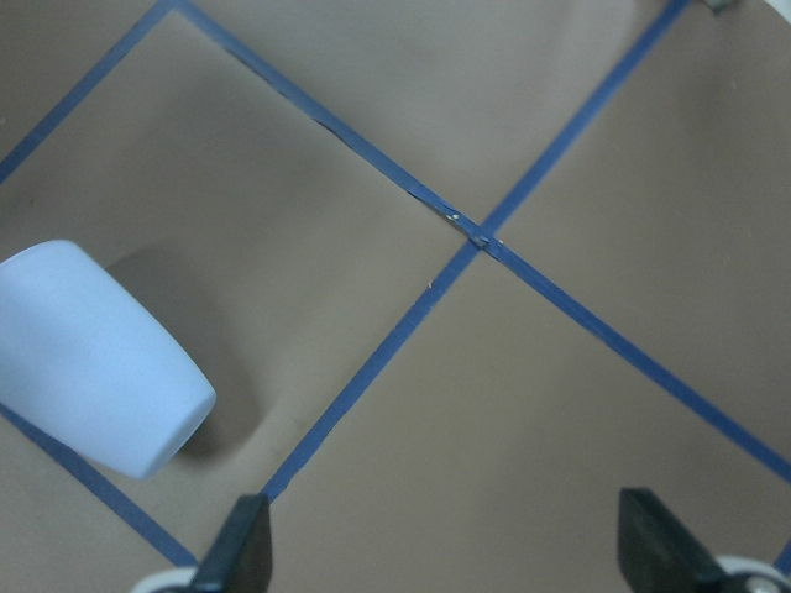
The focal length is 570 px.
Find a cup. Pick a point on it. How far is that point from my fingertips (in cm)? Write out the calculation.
Where the fingertips would meet: pixel (440, 505), depth: about 16.0 cm
Cup: pixel (94, 373), depth: about 25.9 cm
Forward = object depth - fingertip depth = 25.9 - 16.0 = 9.9 cm
Right of the fingertips: about -14.9 cm
Down from the fingertips: about -2.4 cm
Straight-line distance = sqrt(forward^2 + right^2 + down^2) = sqrt(9.9^2 + (-14.9)^2 + (-2.4)^2) = 18.0 cm
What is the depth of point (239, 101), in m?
0.345
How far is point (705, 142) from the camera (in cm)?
34.7
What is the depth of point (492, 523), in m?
0.308
